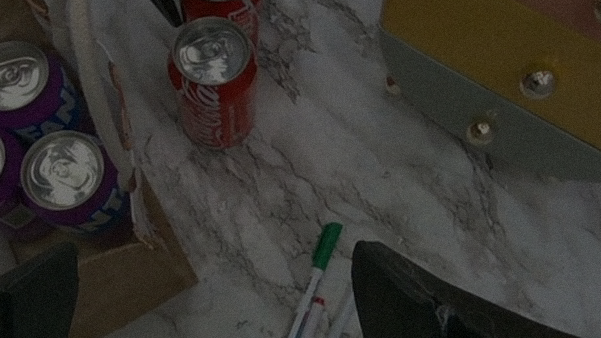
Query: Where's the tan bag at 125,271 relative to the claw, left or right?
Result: Left
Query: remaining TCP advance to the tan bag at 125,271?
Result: 0.076 m
